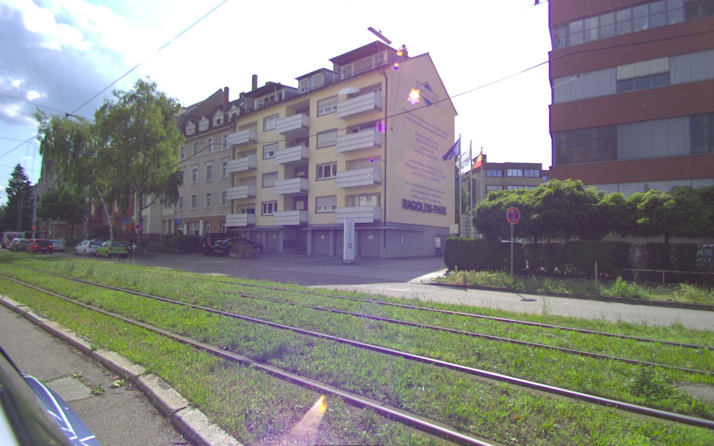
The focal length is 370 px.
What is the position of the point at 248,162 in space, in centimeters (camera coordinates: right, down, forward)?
(-1044, -584, 3760)

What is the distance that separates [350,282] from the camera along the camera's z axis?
14.9 metres

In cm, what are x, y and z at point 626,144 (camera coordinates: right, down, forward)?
(1976, -538, 2669)

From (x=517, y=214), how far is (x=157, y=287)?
12061 millimetres

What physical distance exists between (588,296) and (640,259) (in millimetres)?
4625

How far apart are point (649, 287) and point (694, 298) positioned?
2896 mm

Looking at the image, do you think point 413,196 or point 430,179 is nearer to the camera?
point 413,196

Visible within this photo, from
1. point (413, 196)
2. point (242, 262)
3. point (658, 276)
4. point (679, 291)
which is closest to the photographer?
point (679, 291)

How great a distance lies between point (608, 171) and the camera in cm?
2699

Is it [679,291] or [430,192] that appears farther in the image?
[430,192]

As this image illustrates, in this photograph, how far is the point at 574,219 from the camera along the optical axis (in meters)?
14.6

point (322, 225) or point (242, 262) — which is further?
point (322, 225)

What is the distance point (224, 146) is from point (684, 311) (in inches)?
1656

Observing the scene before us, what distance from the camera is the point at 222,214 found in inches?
1646

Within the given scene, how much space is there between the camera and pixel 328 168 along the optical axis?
3514 cm

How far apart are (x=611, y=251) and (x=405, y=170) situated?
1731 cm

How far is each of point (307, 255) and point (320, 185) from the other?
6146mm

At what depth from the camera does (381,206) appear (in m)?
28.3

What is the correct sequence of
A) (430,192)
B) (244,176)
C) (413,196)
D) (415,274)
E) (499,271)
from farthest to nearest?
(244,176)
(430,192)
(413,196)
(415,274)
(499,271)

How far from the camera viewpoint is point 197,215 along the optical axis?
45.1 m

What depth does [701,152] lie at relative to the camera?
24570 mm

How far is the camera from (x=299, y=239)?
36.2m

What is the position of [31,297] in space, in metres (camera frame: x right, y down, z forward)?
(-7.08, 1.64, 8.21)
